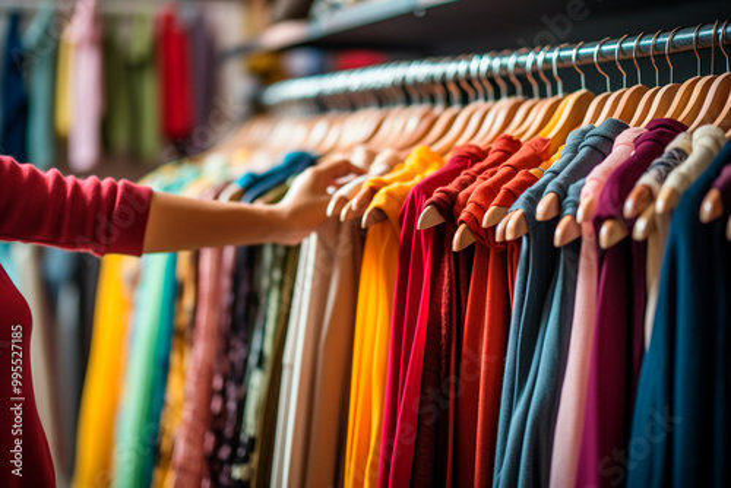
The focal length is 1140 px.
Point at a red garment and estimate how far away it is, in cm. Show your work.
Pixel: (176, 76)
Edge pixels: (171, 9), (179, 138)
Span in the image = √((179 − 171)² + (138 − 9)²) = 129 px
Physical span ≈ 55.5 cm
Depth = focal length × physical span / span in the image = 1140 × 55.5 / 129 = 490.5 cm
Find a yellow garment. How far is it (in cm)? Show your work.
Pixel: (63, 86)
Edge pixels: (62, 136), (65, 31)
Span in the image = √((65 − 62)² + (136 − 31)²) = 105 px
Physical span ≈ 43.8 cm
Depth = focal length × physical span / span in the image = 1140 × 43.8 / 105 = 475.5 cm
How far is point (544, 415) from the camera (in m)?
2.46
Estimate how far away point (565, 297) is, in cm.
247.8
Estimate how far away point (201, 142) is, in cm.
511.0
